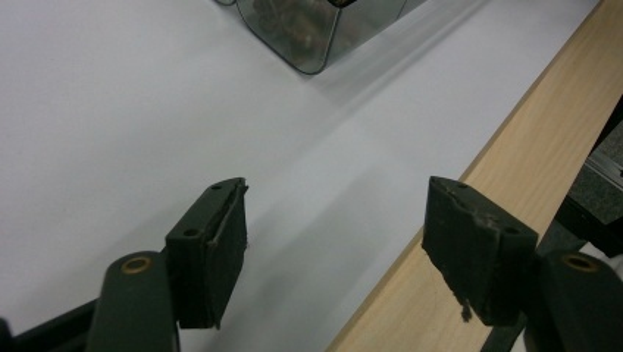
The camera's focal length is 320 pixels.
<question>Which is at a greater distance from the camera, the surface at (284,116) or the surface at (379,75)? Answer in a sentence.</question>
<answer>The farther one is the surface at (379,75).</answer>
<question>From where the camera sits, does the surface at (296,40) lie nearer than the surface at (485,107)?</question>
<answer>Yes</answer>
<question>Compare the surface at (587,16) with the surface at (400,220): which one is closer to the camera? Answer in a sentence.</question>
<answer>The closer one is the surface at (400,220).</answer>
